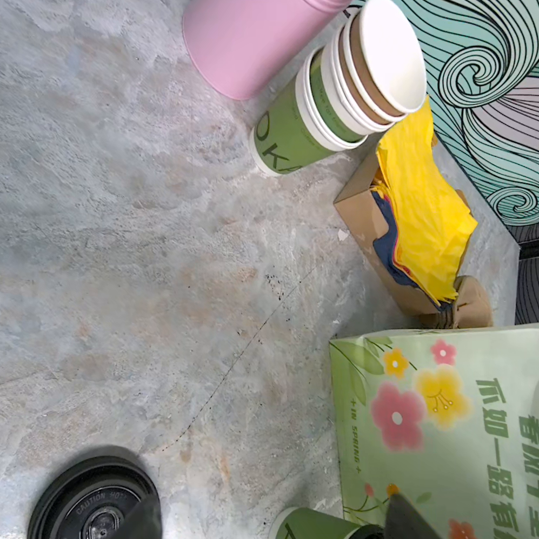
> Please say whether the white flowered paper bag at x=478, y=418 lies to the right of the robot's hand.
yes
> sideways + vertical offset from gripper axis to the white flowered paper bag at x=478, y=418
6.9 in right, 5.4 in down.
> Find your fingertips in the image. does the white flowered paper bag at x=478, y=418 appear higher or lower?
Higher.
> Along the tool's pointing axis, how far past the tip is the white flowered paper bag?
About 6.8 in.
